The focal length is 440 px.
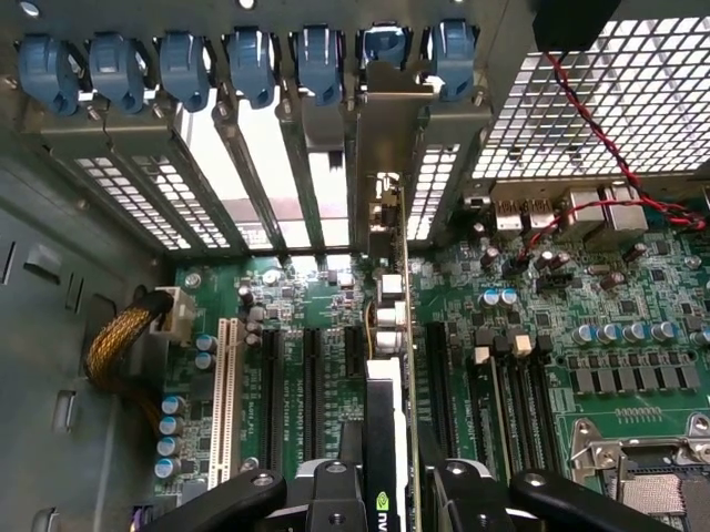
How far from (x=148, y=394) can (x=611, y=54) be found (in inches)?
9.06

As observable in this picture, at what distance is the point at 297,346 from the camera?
22.1 cm

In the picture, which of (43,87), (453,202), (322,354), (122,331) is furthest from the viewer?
(322,354)

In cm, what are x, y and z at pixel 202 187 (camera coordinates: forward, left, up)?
(17.1, 6.0, 3.3)

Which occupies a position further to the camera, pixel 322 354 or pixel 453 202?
pixel 322 354

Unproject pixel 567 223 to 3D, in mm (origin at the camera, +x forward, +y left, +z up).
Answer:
(222, -109, 25)

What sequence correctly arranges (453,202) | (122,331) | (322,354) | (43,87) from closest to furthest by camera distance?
(43,87) < (122,331) < (453,202) < (322,354)

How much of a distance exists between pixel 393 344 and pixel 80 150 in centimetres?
12.6

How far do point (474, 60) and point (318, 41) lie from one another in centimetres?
5.1

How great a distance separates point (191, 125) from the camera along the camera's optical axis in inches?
5.58

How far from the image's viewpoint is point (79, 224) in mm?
166

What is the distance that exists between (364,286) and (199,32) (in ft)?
0.461

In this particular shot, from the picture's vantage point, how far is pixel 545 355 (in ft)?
0.672

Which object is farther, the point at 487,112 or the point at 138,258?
the point at 138,258

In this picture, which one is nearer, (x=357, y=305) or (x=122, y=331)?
(x=122, y=331)

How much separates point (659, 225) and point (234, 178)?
0.229 meters

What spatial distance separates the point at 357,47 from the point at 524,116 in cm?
7.6

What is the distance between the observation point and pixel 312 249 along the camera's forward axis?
0.767 feet

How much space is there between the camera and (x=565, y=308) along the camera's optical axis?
22.6 centimetres

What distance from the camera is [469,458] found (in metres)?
0.200

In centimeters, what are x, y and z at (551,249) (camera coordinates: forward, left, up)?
(23.5, -10.7, 1.2)

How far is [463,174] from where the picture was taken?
17.0 cm

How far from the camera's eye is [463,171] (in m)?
0.167
